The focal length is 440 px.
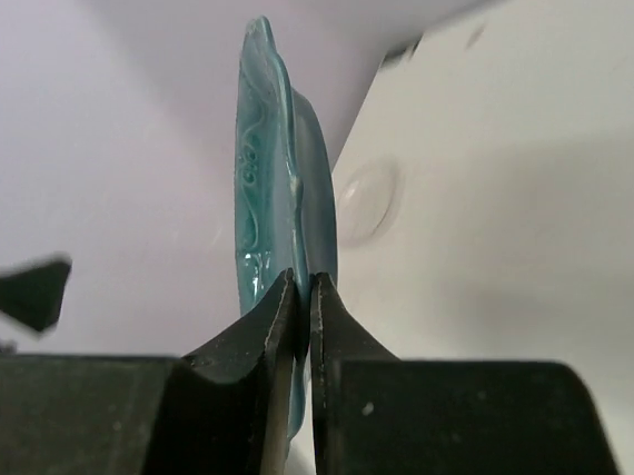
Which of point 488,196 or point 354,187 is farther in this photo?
point 354,187

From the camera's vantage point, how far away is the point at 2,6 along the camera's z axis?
24.74 inches

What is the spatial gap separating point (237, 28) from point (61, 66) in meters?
0.29

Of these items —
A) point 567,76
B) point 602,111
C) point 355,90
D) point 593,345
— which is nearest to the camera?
point 593,345

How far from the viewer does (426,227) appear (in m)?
0.55

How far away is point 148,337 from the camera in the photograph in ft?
2.51

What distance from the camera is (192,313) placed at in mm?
793

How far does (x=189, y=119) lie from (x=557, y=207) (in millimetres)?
598

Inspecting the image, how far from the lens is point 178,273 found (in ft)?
2.54

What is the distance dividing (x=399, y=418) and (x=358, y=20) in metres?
0.90

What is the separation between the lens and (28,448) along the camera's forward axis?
3.1 cm

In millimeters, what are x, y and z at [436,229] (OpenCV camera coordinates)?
(145, -9, 528)

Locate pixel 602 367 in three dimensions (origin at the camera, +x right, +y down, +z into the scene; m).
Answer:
(0.210, 0.096, 0.314)

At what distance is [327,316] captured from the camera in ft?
0.34

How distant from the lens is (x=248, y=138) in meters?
0.23

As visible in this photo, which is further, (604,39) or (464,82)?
(464,82)

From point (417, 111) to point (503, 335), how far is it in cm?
40.4

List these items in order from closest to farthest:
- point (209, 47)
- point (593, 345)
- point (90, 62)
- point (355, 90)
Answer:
point (593, 345) < point (90, 62) < point (209, 47) < point (355, 90)

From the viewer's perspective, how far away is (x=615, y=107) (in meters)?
0.39

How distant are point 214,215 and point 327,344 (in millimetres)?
732

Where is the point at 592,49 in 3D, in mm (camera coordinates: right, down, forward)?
(285, -195, 440)

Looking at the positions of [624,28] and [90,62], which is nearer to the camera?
[624,28]

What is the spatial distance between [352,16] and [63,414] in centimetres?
90.2
